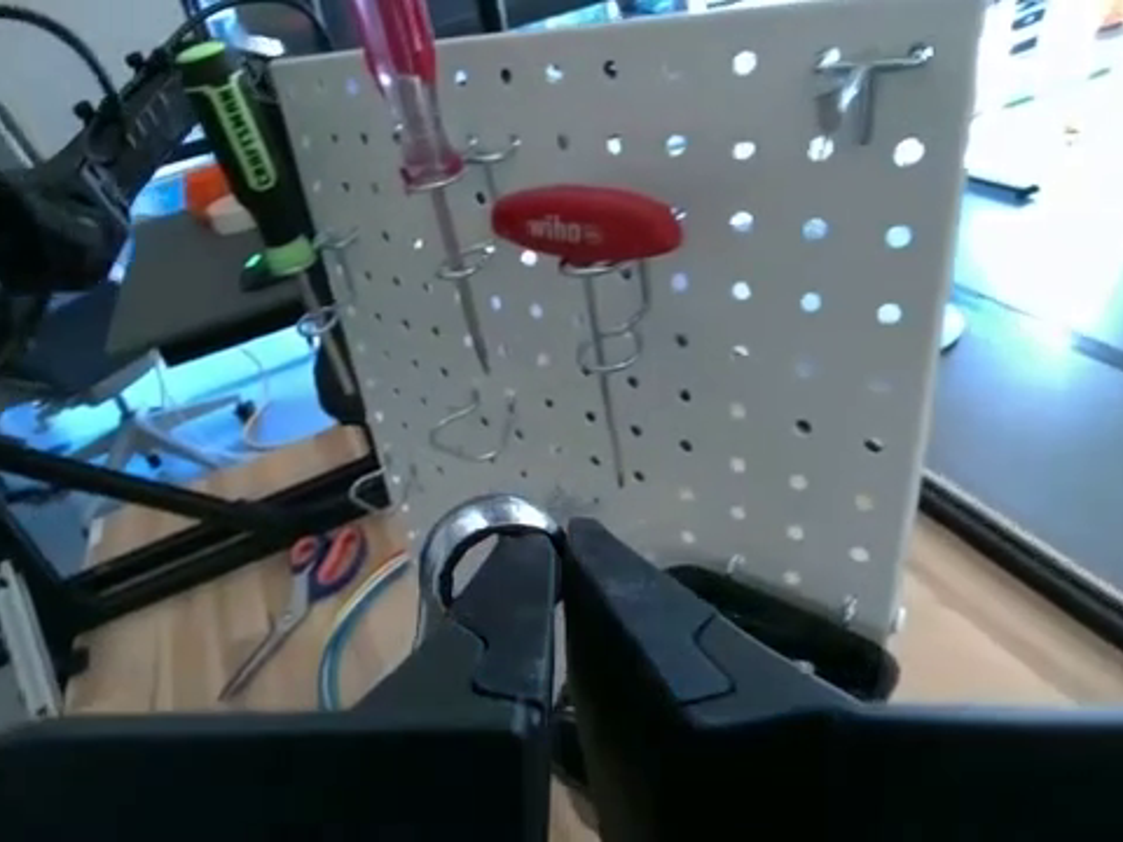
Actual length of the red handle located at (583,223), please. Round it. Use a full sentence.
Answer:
Physically, the red handle located at (583,223) is about 7 centimetres in length.
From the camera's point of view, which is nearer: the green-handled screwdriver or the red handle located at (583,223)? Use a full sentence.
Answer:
Of the green-handled screwdriver and the red handle located at (583,223), the one in front from the camera's view is the red handle.
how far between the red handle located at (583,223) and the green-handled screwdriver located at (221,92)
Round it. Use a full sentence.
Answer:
The straight-line distance between the red handle located at (583,223) and the green-handled screwdriver located at (221,92) is 20 centimetres.
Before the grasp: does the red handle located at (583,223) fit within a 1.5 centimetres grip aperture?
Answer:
nope
